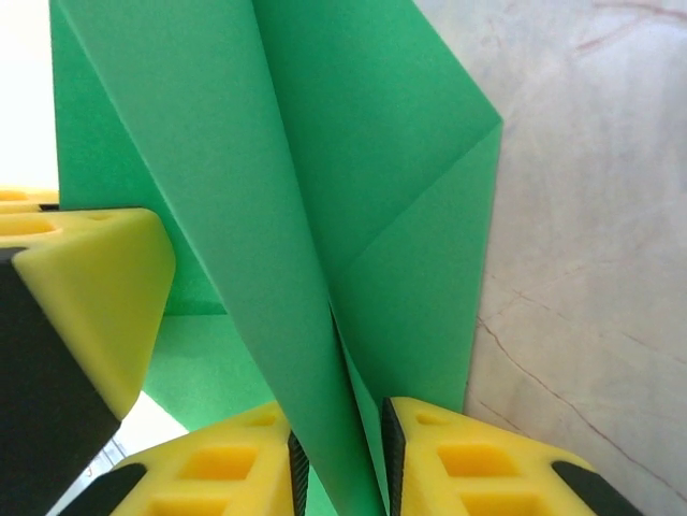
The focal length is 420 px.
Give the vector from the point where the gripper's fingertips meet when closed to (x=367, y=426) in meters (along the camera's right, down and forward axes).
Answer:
(0.005, 0.004, 0.005)

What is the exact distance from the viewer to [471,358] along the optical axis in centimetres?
8.1

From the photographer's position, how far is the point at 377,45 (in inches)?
2.87

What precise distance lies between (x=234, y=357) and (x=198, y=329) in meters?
0.011

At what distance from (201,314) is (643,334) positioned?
0.088 metres

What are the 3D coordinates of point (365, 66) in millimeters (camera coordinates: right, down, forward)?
(5, -34, 75)

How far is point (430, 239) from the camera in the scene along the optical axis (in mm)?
78

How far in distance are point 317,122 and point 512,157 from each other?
0.037 meters

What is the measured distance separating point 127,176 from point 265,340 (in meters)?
0.050

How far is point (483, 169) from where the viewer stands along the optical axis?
7.0cm

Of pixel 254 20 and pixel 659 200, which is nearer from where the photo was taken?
pixel 659 200

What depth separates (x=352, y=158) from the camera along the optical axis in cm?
8.1

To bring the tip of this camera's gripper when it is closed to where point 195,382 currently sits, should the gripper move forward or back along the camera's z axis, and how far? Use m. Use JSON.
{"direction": "forward", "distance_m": 0.018}

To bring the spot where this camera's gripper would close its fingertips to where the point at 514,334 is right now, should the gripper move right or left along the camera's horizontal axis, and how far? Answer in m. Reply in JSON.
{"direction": "right", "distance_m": 0.029}

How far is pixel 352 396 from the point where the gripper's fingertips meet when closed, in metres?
0.005

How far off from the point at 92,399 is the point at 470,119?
7.8 centimetres

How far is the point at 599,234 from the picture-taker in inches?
2.41

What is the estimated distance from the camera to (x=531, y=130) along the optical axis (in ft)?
0.209

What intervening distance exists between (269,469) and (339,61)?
6.9 cm

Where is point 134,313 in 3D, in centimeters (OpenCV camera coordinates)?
(-3.8, 1.0, 7.9)

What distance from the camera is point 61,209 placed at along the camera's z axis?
9.1cm

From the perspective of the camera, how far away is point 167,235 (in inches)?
3.73

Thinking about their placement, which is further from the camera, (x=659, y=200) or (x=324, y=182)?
(x=324, y=182)

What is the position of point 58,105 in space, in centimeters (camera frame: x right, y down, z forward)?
(-5.7, -3.1, 8.5)

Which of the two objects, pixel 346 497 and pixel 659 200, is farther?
pixel 346 497
